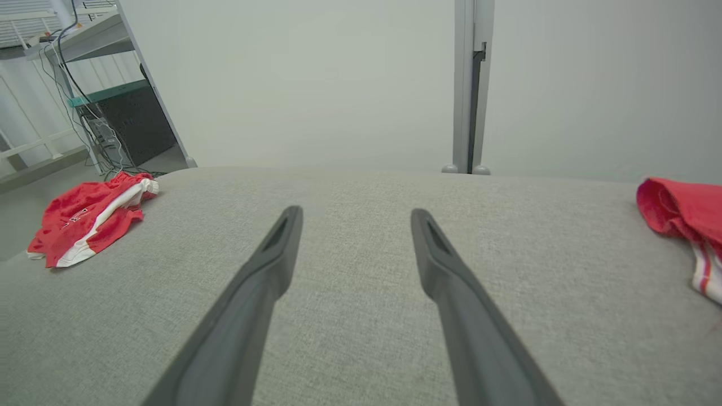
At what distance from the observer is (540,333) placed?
16.9 cm

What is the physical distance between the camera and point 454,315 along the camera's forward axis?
0.070 metres

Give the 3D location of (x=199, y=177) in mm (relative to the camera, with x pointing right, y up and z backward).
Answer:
(-305, 42, -522)

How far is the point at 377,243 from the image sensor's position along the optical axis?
26.4cm

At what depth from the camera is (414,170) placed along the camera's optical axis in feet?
2.359

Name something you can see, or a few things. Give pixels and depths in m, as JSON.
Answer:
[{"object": "garment", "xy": [84, 222], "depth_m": 0.362}]

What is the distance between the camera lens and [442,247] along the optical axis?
88mm

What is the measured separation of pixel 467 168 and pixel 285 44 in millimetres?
544

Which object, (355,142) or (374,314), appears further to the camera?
(355,142)

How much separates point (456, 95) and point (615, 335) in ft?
1.743

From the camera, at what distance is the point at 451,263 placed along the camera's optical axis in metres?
0.081

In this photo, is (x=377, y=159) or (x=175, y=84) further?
(x=175, y=84)

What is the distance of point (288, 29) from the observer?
0.652 m

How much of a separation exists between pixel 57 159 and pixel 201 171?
8.603 feet

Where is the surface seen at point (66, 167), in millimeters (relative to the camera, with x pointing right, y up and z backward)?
(-2441, 266, -2188)

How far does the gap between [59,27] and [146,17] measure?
0.898 metres

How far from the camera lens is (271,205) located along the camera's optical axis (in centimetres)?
36.6

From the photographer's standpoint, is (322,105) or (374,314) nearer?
(374,314)
